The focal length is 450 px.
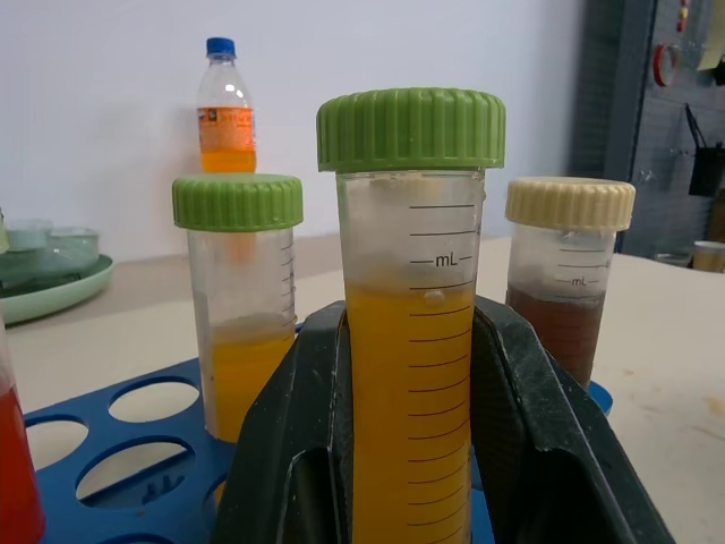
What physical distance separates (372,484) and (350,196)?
0.184 feet

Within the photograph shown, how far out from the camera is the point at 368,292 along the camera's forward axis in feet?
0.26

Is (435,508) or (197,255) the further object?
(197,255)

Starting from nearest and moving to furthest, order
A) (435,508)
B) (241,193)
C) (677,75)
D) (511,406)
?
(511,406)
(435,508)
(241,193)
(677,75)

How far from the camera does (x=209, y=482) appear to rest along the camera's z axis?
12.2cm

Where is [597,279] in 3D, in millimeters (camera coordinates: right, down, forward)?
(72, 1, 137)

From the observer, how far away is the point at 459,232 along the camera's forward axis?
0.254ft

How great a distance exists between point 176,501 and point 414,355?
0.260 ft

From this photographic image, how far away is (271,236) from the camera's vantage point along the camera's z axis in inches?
5.04

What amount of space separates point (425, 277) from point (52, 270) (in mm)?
414

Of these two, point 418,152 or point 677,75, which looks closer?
point 418,152

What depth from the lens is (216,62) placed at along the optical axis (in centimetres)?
49.2

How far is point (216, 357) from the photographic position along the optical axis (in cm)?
13.7

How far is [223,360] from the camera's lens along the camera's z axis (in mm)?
137

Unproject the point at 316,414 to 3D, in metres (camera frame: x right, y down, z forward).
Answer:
(-0.007, 0.019, 0.062)

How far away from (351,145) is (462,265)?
2.8 cm

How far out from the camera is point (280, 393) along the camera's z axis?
0.07 meters

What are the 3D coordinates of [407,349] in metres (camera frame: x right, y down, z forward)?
(0.008, 0.013, 0.079)

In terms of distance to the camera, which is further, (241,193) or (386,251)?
(241,193)

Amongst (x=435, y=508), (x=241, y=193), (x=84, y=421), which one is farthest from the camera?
(x=84, y=421)

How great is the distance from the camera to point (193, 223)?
0.12m

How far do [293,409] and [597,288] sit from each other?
0.370 feet
